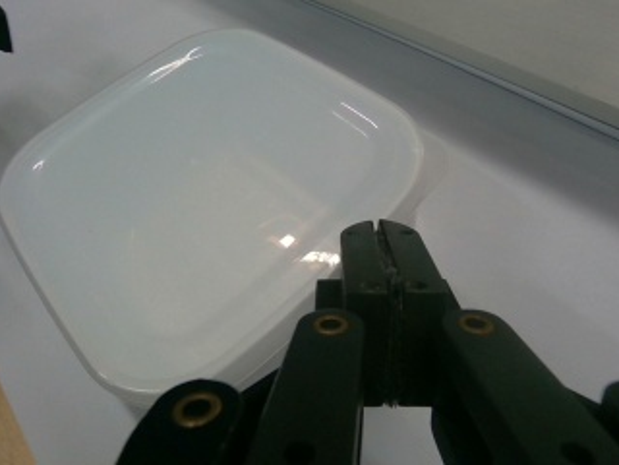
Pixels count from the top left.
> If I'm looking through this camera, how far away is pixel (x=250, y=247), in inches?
7.5
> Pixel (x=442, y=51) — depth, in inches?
8.7
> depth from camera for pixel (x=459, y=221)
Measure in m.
0.177
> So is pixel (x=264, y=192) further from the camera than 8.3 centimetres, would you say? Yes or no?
Yes
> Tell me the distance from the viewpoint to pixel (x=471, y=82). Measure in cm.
21.8
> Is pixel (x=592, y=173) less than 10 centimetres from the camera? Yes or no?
No
